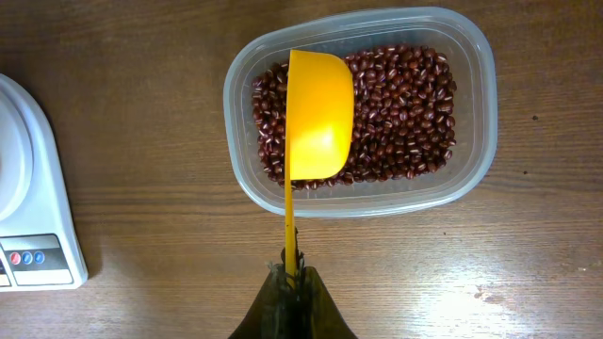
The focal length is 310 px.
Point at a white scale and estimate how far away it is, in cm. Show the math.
Position in the image: (42, 265)
Edges: (43, 114), (43, 289)
Size in the image = 289 - 114 = 175 px
True size ≈ 17.5 cm
Depth = focal length * true size / size in the image = 310 * 17.5 / 175 = 31.0 cm
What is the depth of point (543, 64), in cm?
22.8
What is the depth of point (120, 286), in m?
0.311
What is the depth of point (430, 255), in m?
0.261
